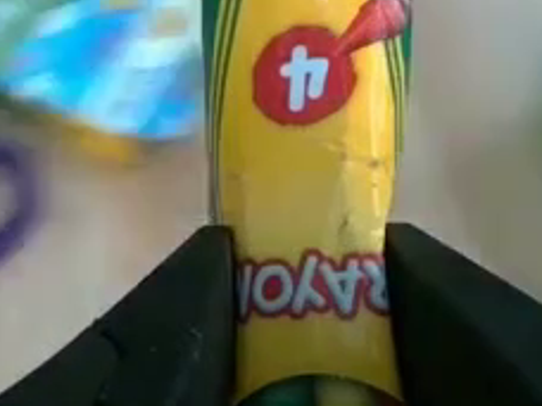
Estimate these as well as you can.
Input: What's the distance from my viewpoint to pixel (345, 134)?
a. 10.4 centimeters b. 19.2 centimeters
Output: a
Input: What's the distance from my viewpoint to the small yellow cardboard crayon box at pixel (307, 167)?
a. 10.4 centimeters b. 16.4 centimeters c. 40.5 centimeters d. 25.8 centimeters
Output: a
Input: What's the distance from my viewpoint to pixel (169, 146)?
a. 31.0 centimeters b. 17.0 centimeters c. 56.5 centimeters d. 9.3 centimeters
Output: a
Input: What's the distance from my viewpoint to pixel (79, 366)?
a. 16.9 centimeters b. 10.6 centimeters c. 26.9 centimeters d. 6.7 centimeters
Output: d
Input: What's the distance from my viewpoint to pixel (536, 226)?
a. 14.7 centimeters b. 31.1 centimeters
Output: b
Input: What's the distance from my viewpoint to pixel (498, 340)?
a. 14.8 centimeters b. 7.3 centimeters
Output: b
